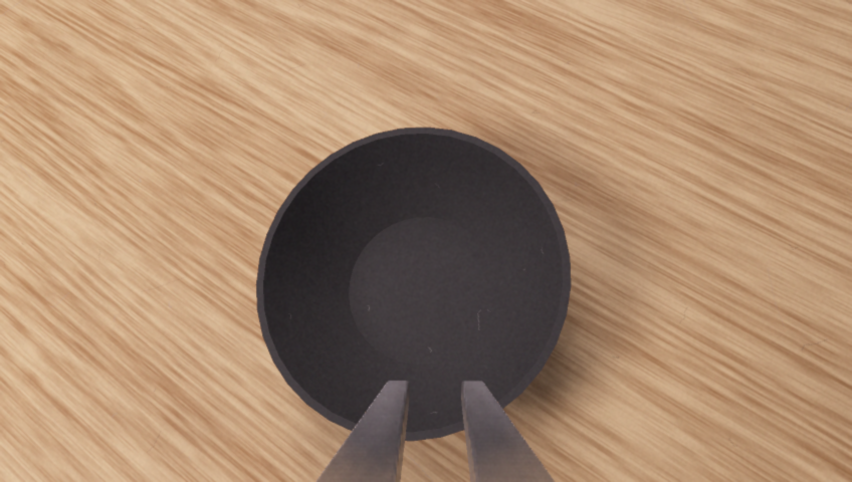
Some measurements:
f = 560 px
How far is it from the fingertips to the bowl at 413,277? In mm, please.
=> 123 millimetres
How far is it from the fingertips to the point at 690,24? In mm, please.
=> 226 millimetres
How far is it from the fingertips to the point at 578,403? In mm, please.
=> 120 millimetres
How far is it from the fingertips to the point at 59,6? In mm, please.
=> 351 millimetres
